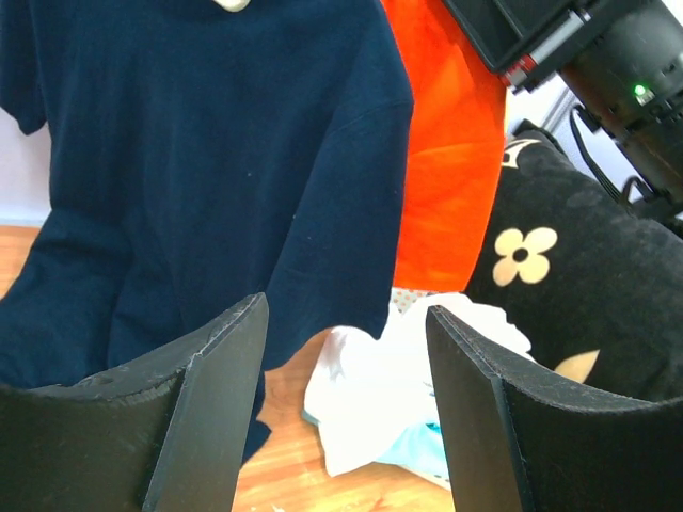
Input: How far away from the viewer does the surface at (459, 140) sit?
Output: 11.5 in from the camera.
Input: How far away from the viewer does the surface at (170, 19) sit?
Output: 12.4 in from the camera.
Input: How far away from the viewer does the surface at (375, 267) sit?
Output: 12.9 in from the camera.
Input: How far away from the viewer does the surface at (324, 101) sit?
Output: 10.9 in from the camera.
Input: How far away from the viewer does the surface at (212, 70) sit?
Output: 12.4 in from the camera.
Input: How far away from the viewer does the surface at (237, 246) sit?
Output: 14.2 in from the camera.
